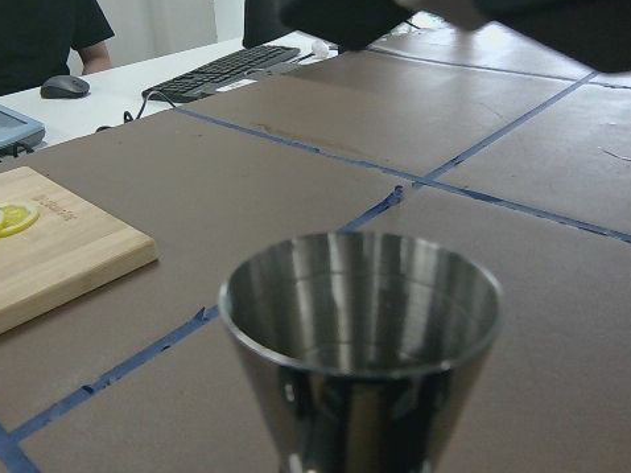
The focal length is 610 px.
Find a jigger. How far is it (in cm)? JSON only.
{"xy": [365, 333], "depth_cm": 16.3}
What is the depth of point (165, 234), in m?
0.510
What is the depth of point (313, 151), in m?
0.666
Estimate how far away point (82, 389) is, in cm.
34.6
